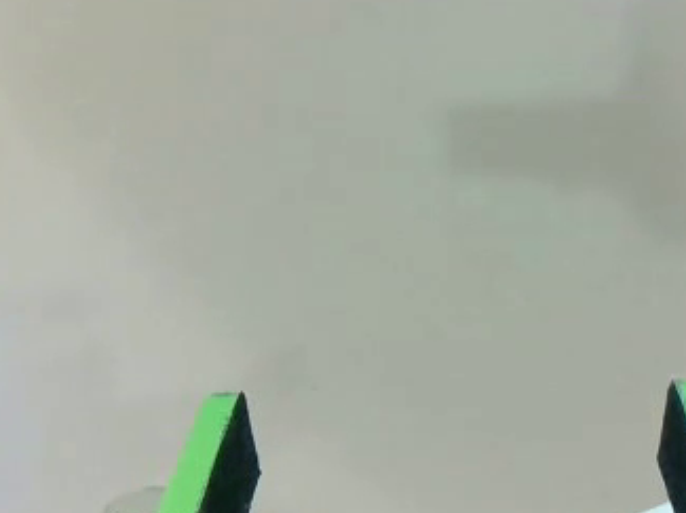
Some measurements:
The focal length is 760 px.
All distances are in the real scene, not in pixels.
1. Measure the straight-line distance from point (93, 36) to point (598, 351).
around 10.8 inches
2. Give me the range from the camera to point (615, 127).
around 11.2 inches
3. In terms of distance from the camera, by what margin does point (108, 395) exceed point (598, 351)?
around 3.9 inches
